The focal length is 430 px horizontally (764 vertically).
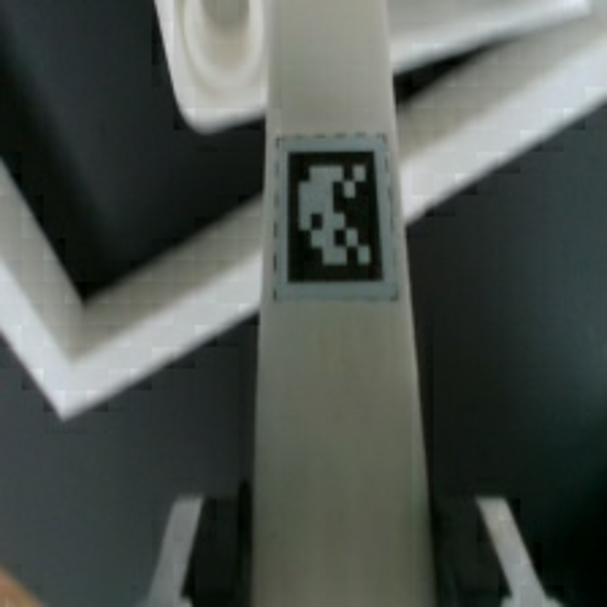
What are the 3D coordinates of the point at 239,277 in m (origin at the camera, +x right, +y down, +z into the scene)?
(-0.037, -0.006, 0.232)

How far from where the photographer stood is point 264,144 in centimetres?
23.5

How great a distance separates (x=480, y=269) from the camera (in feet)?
0.97

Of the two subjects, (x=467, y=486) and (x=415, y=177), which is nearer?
(x=415, y=177)

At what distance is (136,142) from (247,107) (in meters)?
0.07

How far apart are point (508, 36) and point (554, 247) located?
0.11m

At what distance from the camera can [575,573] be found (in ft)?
1.73

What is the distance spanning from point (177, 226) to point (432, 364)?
0.644 ft

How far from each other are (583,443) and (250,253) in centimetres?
35.2

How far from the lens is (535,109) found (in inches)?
8.48

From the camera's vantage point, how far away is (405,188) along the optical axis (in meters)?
0.22

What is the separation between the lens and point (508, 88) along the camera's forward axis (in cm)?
21.2

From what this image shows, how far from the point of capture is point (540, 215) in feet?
0.93

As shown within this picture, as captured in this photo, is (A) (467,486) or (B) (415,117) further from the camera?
(A) (467,486)

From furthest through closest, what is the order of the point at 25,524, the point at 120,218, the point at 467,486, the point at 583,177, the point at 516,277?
the point at 467,486 → the point at 25,524 → the point at 516,277 → the point at 583,177 → the point at 120,218

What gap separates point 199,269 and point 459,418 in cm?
23.6

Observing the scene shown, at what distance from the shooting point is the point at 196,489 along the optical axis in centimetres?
35.4

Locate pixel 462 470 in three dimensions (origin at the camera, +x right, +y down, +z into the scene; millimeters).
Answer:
(142, 89, 396)

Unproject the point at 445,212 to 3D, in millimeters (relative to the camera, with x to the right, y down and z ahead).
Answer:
(87, -31, 270)

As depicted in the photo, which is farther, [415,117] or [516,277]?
[516,277]

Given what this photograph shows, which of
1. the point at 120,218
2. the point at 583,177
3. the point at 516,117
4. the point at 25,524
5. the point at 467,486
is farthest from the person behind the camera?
the point at 467,486

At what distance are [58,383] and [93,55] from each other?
0.354 feet

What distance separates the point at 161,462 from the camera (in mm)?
334
